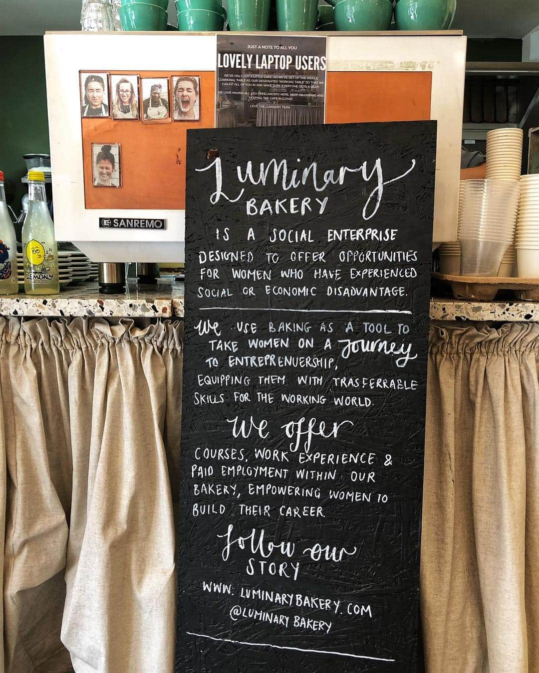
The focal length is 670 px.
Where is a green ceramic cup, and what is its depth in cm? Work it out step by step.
Position in the image: (200, 20)
Edges: (178, 19), (225, 20)
Size in pixels = √((225 - 178)² + (20 - 19)²) = 47 px
Real size ≈ 9.1 cm
Depth = focal length × real size / size in pixels = 670 × 9.1 / 47 = 129.7 cm
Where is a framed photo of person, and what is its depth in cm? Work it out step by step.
Position in the image: (186, 97)
Edges: (186, 75), (186, 121)
Size in pixels = 121 - 75 = 46 px
Real size ≈ 8.7 cm
Depth = focal length × real size / size in pixels = 670 × 8.7 / 46 = 126.7 cm
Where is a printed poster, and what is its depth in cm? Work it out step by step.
Position in the image: (269, 81)
Edges: (217, 84), (325, 77)
Size in pixels = √((325 - 217)² + (84 - 77)²) = 108 px
Real size ≈ 20.1 cm
Depth = focal length × real size / size in pixels = 670 × 20.1 / 108 = 124.7 cm
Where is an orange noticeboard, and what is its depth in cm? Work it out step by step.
Position in the image: (170, 138)
Edges: (84, 173), (429, 82)
Size in pixels = √((429 - 84)² + (173 - 82)²) = 357 px
Real size ≈ 67.7 cm
Depth = focal length × real size / size in pixels = 670 × 67.7 / 357 = 127.1 cm
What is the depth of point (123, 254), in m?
1.349
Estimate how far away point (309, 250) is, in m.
1.145
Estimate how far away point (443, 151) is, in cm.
124.8
